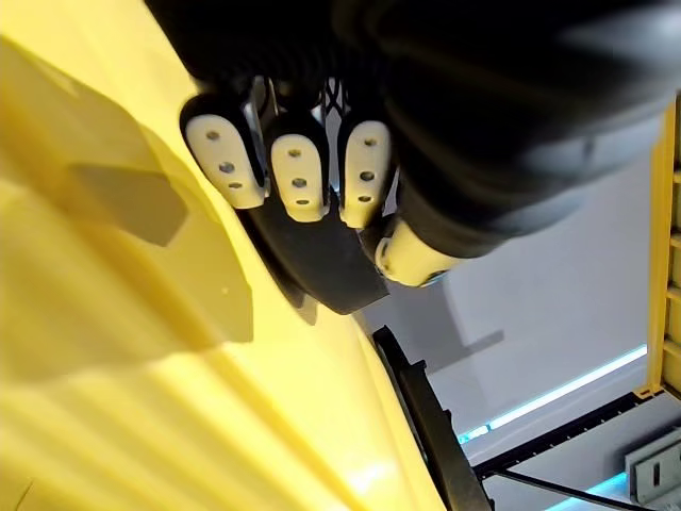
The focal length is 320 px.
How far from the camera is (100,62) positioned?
12.0cm

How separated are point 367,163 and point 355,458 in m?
0.125

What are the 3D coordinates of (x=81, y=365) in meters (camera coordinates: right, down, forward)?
(-0.068, 0.026, 0.080)

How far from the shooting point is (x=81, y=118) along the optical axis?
91mm

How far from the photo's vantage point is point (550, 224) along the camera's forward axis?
0.064m

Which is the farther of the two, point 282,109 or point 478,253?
point 282,109

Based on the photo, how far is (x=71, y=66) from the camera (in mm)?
105

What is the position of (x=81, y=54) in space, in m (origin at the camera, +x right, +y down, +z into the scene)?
(-0.097, -0.075, 0.113)

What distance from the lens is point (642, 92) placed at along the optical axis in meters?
0.045

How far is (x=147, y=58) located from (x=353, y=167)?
131 mm

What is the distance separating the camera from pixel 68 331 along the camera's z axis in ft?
0.258

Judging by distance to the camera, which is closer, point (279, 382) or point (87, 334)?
point (87, 334)

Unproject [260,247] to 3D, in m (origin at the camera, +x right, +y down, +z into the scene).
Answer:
(-0.046, -0.008, 0.162)

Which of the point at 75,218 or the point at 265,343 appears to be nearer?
the point at 75,218

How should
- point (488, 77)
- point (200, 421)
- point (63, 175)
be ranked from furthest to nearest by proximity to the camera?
1. point (200, 421)
2. point (63, 175)
3. point (488, 77)

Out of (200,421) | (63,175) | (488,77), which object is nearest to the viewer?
(488,77)

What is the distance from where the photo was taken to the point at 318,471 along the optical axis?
4.54 inches

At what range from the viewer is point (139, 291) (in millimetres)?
88

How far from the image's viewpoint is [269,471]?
4.10 inches

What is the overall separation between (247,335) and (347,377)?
98mm

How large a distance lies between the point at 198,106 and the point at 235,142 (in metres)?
0.016

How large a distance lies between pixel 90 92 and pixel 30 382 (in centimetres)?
9.3

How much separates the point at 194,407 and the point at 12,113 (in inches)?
3.25
